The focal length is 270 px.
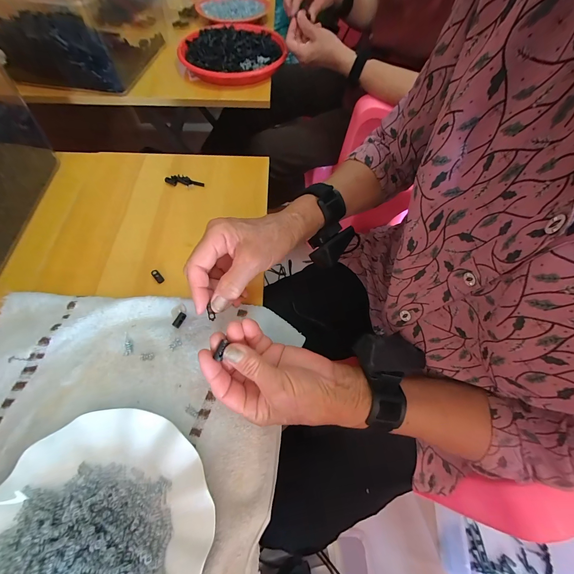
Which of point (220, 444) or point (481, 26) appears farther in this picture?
point (220, 444)

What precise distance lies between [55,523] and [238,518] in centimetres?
14.6

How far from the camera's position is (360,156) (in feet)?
1.107

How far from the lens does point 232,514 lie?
0.236 metres

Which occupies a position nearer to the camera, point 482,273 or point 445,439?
point 482,273

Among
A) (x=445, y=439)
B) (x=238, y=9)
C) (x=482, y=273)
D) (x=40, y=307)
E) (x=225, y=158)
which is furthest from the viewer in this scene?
(x=238, y=9)

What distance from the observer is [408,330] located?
32.1 cm

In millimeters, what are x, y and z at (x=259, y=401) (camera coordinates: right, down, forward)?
(-25, 105, 251)

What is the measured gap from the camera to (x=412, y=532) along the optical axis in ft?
2.308

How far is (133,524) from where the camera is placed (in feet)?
0.752

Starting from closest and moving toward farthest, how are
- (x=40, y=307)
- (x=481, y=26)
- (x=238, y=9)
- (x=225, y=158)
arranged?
(x=481, y=26) → (x=40, y=307) → (x=225, y=158) → (x=238, y=9)

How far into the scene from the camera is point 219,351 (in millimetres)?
246

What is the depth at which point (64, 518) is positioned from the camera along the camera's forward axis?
222 mm

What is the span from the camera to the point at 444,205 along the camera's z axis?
237 millimetres

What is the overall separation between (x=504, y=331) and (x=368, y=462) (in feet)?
0.697

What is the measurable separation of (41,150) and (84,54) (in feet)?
0.701

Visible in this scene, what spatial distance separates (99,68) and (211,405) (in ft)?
2.053

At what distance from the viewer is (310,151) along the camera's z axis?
2.212 ft

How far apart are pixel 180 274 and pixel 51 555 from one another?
276 mm

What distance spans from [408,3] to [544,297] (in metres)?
0.702

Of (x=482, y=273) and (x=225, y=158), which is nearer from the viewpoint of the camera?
(x=482, y=273)

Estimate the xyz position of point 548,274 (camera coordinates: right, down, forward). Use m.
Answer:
(0.169, -0.008, 0.175)

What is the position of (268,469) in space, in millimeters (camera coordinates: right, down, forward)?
(-18, 181, 269)
